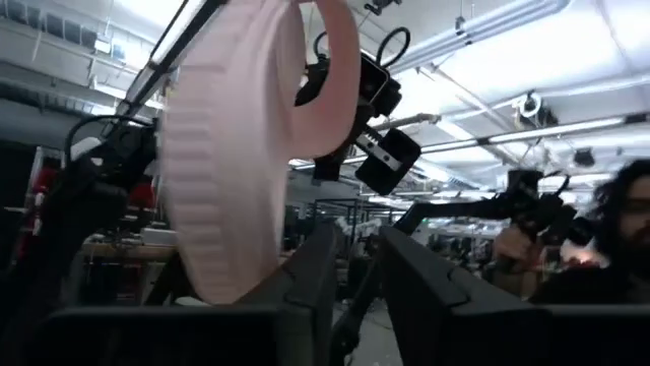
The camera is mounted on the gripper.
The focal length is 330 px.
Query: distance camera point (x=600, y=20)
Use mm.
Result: 2275 mm
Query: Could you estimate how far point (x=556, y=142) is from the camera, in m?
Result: 3.947 m
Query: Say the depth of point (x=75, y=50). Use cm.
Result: 361.8 cm
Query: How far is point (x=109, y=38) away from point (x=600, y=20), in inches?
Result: 174.6 in
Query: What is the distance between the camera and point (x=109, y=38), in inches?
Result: 137.3 in
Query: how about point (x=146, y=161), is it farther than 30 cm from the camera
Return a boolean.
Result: True
